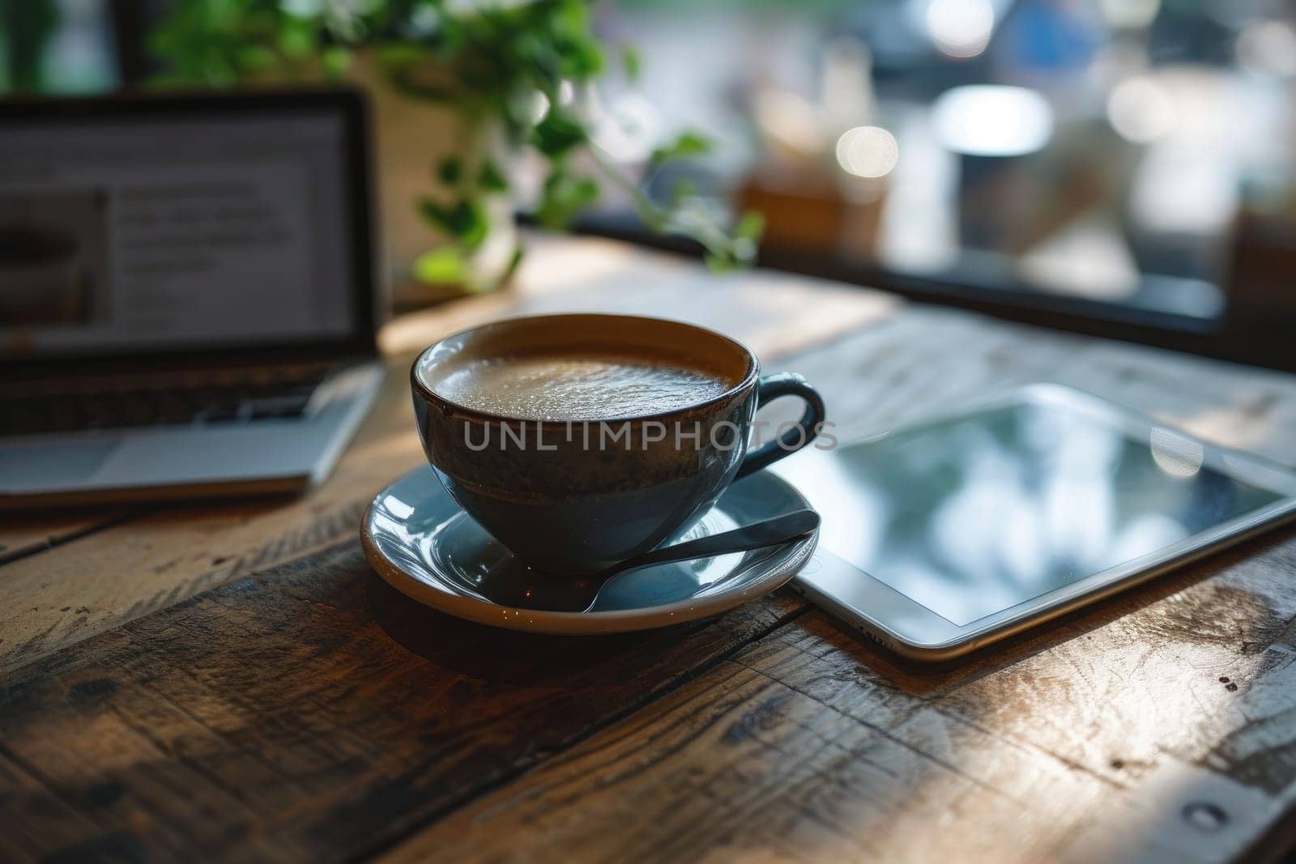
Q1. is the tablet screen seen at column 1010, row 503 nearer to camera compared to the ceramic coffee cup seen at column 609, row 455
A1. No

Q2. In this photo, does the spoon handle seen at column 730, row 542 lie less than 1200 mm from the point the shot was taken from?
A2. Yes

Q3. Which of the coffee crema seen at column 578, row 385 and the spot at pixel column 1086, row 417 is at the front, depth-wise?
A3. The coffee crema seen at column 578, row 385

Q4. Is the spot at pixel column 482, row 693 nearer to the camera than the spot at pixel column 180, row 561, or the other way round?
A4. The spot at pixel column 482, row 693

